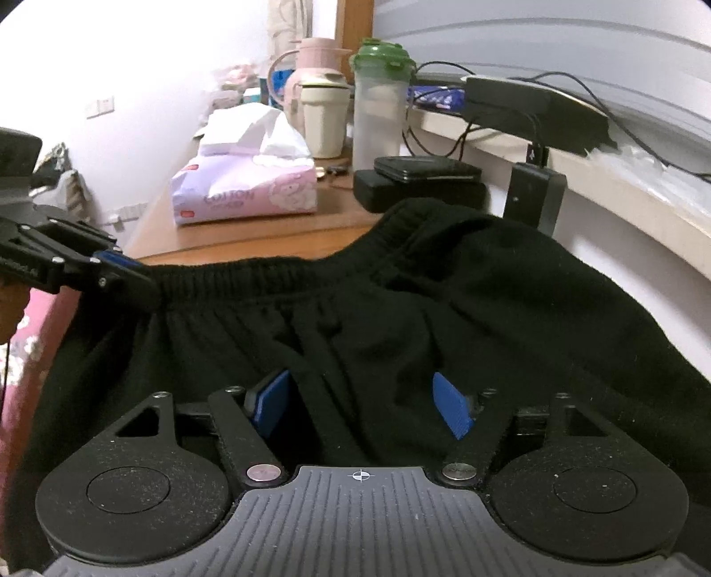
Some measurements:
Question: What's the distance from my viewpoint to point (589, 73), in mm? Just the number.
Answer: 253

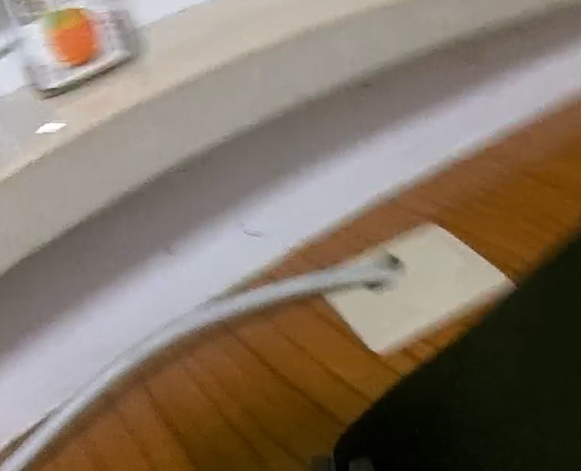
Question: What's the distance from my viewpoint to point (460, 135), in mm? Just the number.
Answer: 329

